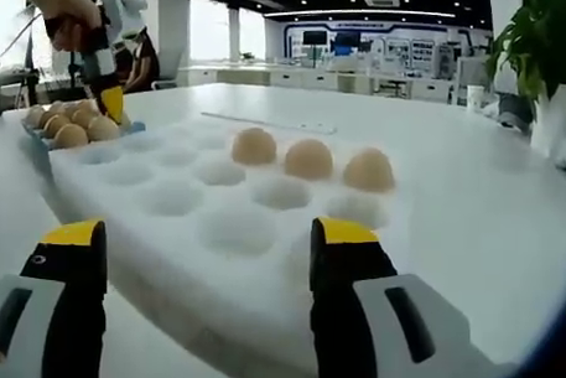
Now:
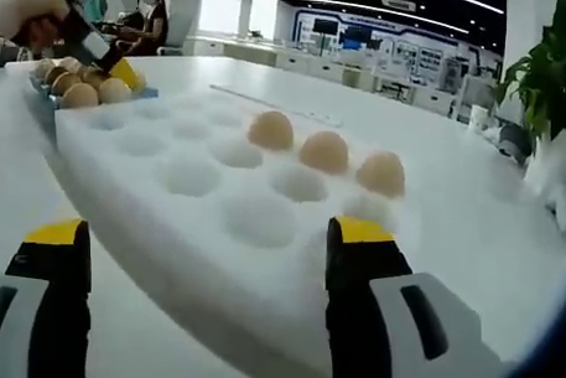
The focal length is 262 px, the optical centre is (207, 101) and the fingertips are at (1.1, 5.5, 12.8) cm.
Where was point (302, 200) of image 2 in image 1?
[285, 208]
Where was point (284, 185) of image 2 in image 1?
[266, 196]
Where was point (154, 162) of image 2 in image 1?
[140, 190]
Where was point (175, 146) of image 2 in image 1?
[161, 173]
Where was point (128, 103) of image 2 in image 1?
[116, 139]
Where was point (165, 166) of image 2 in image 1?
[151, 192]
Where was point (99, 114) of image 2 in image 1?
[89, 151]
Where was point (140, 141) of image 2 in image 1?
[127, 172]
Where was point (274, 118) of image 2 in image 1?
[255, 134]
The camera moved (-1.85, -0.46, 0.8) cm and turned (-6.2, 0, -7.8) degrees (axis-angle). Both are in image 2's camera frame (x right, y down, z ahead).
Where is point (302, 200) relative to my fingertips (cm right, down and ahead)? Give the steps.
Match in image 1: (285, 208)
Lens distortion: too large to triangulate
Depth by eye ≈ 14.7 cm
Right of the camera ≈ 5.9 cm
Down from the camera ≈ 6.1 cm
Offset = (right, down, depth) - fingertips = (5.9, 6.1, 14.7) - (1.1, 5.5, 12.8) = (4.8, 0.6, 1.9) cm
Would closing now pinch that exact spot? no
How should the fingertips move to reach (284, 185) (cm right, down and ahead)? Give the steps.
Match in image 1: (266, 196)
Lens distortion: small
Corrected for the turn = (266, 196) rotated by (6.2, 0, 7.8) degrees = (253, 172)
Shift in x = 253 - 284 = -31 px
Pixels from centre = 253 - 207 = 46 px
Depth = (focal length * move right - pixels from centre * move ahead) / shift = (262 * (-1.85) - 46 * 0.8) / (-31) = (-484.7 - 36.8) / (-31) = -521.5 / (-31) = 16.8 cm
Right of the camera ≈ 5.2 cm
Down from the camera ≈ 5.8 cm
Offset = (right, down, depth) - fingertips = (5.2, 5.8, 16.8) - (1.1, 5.5, 12.8) = (4.1, 0.3, 4.0) cm
Would closing now pinch that exact spot? no
